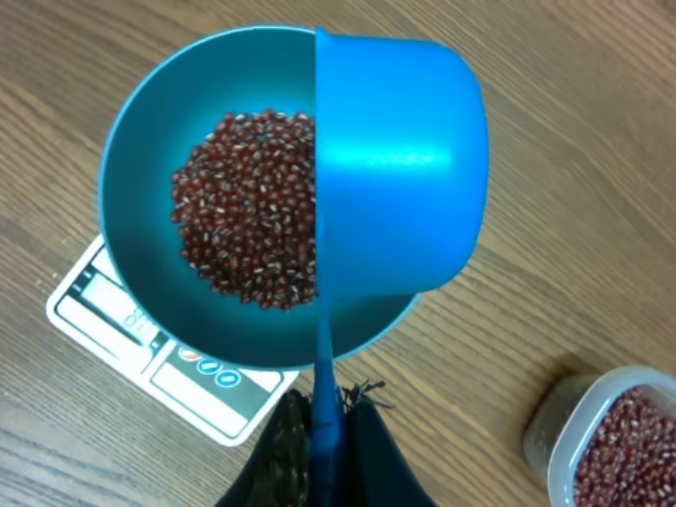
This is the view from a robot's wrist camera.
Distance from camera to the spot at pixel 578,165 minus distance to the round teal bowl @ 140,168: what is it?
12.5 cm
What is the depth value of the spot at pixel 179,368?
29.1 cm
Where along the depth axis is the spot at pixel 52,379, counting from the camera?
29.4 cm
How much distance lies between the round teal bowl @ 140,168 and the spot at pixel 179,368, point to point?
13.0 cm
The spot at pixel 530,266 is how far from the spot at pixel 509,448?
13.9 cm
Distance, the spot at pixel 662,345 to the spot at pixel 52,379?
45.5 cm
